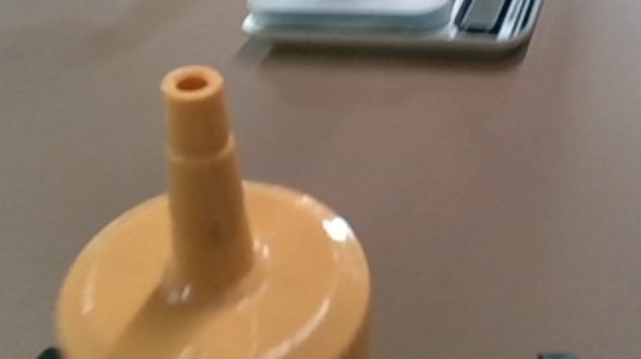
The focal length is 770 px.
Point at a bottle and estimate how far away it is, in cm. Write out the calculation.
Location: (225, 344)
Edges: (56, 313), (370, 313)
Span in the image = 370 - 56 = 314 px
True span: about 4.4 cm
Depth = focal length * true span / span in the image = 770 * 4.4 / 314 = 10.8 cm
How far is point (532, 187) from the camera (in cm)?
38.4
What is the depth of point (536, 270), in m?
0.336
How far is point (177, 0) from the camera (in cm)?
65.0
